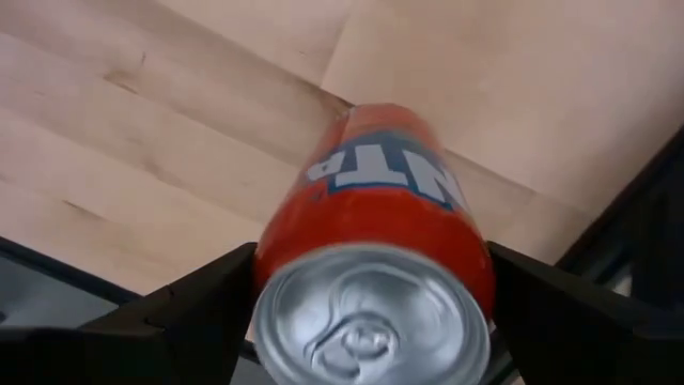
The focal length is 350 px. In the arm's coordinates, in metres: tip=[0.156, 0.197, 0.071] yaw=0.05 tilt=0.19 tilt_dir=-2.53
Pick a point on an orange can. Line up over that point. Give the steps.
Orange can: at (373, 246)
Spot straight below the gripper: (373, 253)
Gap right in the picture ≈ 0.001 m
Gap up in the picture ≈ 0.022 m
Picture right, in the arm's axes = (cos(yaw), sin(yaw)) = (cos(0.05), sin(0.05)) = (0.999, 0.050)
Picture up, in the arm's axes = (-sin(yaw), cos(yaw)) = (-0.050, 0.999)
Move = gap right × picture right + gap up × picture up = 0.001 × (0.999, 0.050) + 0.022 × (-0.050, 0.999) = (0.000, 0.022) m
Goal = tip + move = (0.156, 0.197) + (0.000, 0.022) = (0.156, 0.219) m
Distance to move = √(0.000² + 0.022²) = 0.022 m
Lined up to begin with (within 0.02 m)? 0.022 ≥ 0.02, so no
